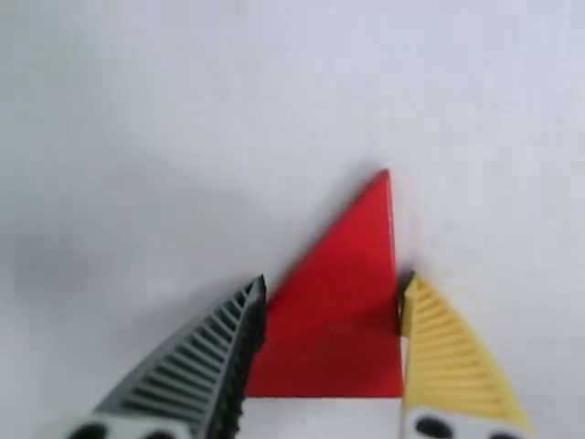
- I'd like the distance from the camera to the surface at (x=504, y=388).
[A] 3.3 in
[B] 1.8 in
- [A]
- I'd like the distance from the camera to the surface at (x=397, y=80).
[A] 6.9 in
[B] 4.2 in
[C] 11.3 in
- [B]
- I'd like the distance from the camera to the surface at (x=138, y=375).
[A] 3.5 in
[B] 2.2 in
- [A]
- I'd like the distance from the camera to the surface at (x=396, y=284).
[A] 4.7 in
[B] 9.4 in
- [A]
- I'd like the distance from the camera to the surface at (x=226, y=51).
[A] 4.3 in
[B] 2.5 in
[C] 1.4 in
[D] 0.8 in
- [A]
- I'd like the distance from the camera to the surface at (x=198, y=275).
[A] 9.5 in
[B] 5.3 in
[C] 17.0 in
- [B]
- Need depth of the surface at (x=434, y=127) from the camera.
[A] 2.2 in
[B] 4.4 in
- [B]
